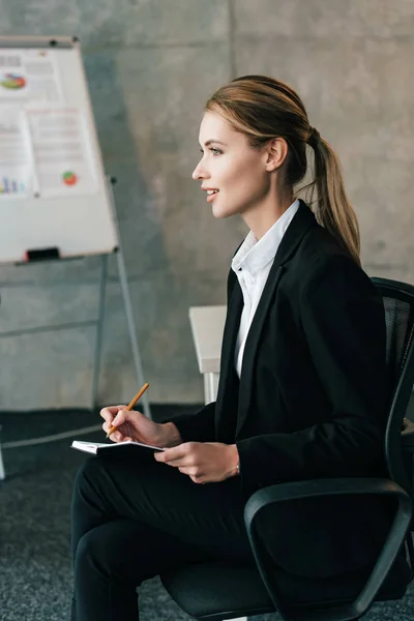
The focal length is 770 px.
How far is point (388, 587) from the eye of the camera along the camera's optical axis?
125cm

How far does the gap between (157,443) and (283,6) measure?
9.17 feet

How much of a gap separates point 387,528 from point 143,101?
2.90 m

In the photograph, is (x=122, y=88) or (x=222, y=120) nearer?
(x=222, y=120)

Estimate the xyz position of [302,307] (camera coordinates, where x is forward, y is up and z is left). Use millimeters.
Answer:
(1255, 4, -156)

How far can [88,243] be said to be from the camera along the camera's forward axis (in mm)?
3256

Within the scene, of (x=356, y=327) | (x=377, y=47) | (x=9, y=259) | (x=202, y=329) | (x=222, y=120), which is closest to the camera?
(x=356, y=327)

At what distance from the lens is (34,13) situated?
12.0 ft

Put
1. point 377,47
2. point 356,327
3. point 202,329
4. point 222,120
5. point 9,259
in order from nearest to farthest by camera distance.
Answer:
point 356,327 → point 222,120 → point 202,329 → point 9,259 → point 377,47

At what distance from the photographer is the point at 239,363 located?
1462 mm

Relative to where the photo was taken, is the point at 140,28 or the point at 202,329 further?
the point at 140,28

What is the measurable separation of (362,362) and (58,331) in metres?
2.85

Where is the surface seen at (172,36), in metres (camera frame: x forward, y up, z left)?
(3.70, 1.31, 0.17)

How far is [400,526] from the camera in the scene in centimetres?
120

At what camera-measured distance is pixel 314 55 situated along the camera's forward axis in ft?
12.1

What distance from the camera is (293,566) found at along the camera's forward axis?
3.95ft

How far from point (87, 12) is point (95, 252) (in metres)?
1.24

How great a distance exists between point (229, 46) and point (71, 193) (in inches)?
44.1

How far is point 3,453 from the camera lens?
340 cm

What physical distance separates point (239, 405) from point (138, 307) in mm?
2568

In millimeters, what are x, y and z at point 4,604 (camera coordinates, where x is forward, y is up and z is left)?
(2164, -826, 567)

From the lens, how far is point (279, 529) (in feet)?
3.95

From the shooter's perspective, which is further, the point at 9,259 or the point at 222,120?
the point at 9,259
